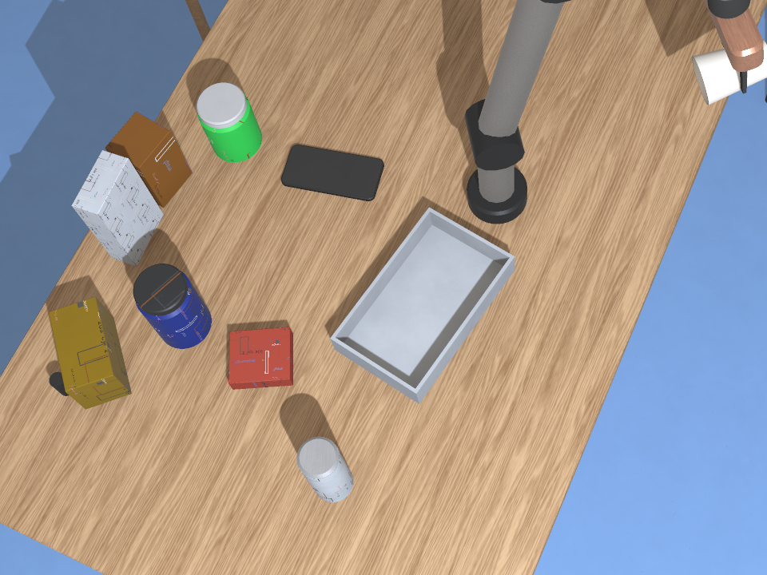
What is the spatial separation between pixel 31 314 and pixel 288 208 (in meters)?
1.190

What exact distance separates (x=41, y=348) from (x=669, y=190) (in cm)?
93.0

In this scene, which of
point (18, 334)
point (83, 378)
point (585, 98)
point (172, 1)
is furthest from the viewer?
point (172, 1)

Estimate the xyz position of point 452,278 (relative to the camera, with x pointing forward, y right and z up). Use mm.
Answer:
(1616, 98, 13)

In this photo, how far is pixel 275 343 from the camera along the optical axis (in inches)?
62.27

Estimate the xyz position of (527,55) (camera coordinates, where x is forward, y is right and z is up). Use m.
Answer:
(1.308, 0.165, 0.265)

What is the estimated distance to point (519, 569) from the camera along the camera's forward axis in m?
1.448

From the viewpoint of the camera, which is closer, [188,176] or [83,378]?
[83,378]

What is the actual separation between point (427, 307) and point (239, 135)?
1.234 feet

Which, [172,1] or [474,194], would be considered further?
[172,1]

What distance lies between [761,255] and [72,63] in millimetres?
1753

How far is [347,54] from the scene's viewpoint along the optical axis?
179.3 cm

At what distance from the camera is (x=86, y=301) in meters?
1.581

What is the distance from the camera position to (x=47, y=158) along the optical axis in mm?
2826

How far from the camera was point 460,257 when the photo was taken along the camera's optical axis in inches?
64.09

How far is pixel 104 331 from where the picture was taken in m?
1.564

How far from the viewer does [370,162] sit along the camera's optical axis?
170.1 cm

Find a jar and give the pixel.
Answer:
[172, 306]
